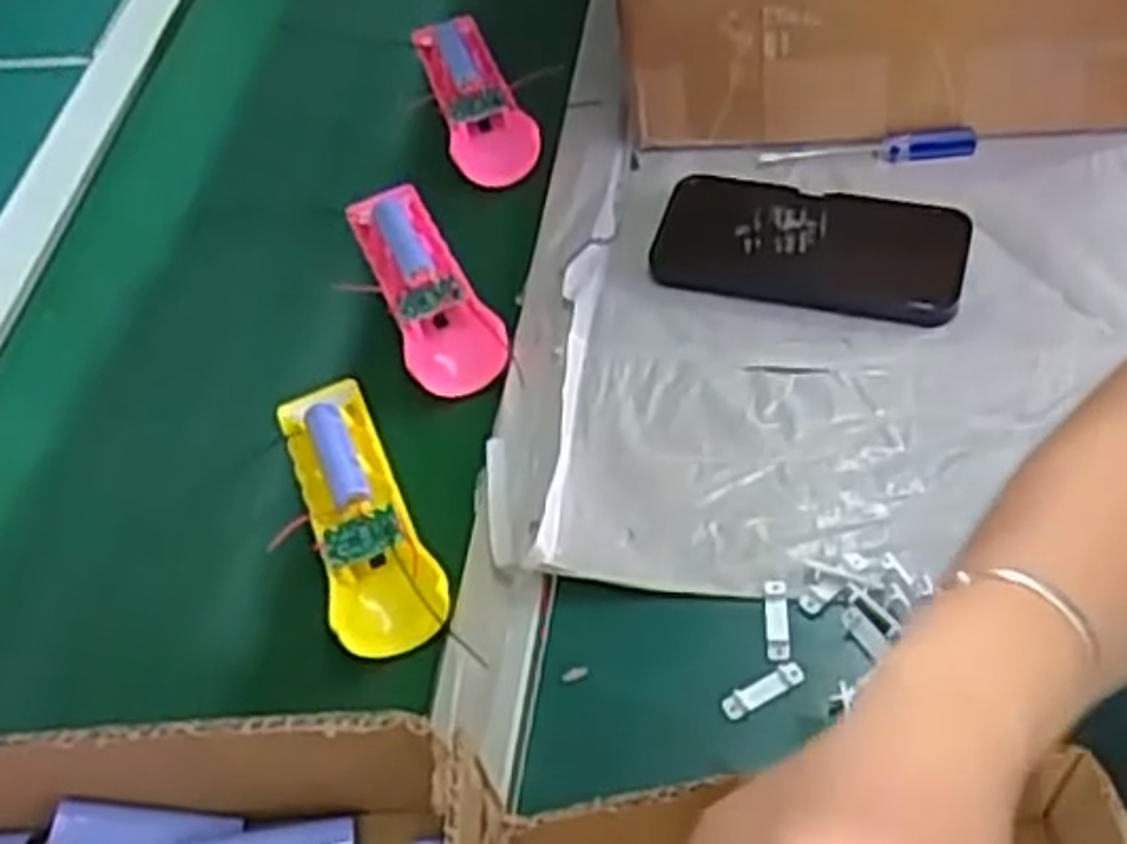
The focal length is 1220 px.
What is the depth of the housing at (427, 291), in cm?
66.7
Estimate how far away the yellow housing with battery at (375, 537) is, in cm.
58.4
